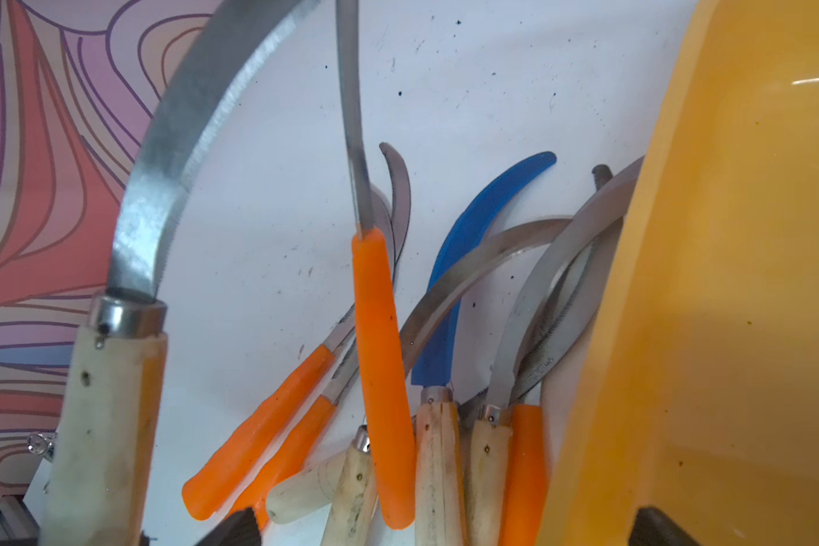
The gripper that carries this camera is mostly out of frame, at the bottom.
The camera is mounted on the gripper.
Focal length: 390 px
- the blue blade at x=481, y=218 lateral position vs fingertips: 19 millimetres right
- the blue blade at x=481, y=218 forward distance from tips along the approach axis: 191 millimetres
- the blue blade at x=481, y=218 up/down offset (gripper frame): 23 millimetres up
